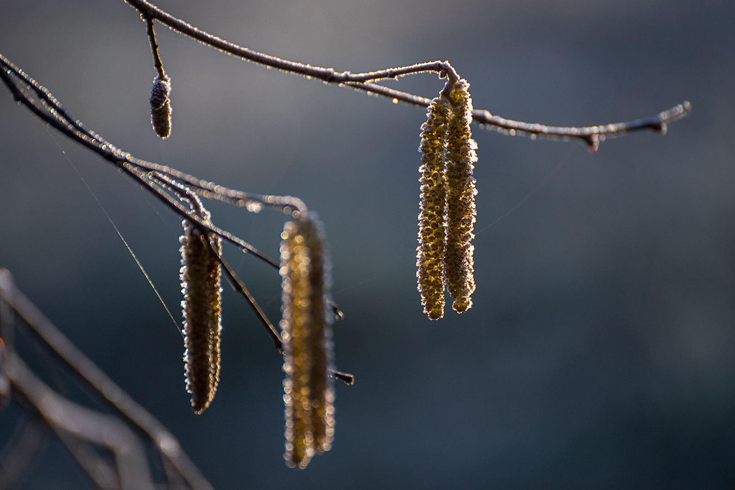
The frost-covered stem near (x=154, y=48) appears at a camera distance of fourteen centimetres.
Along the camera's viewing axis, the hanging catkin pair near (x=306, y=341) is ten centimetres out.
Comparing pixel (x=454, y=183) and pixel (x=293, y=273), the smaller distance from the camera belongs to pixel (x=293, y=273).
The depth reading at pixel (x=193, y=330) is fourteen centimetres.
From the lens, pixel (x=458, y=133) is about fourteen centimetres away.
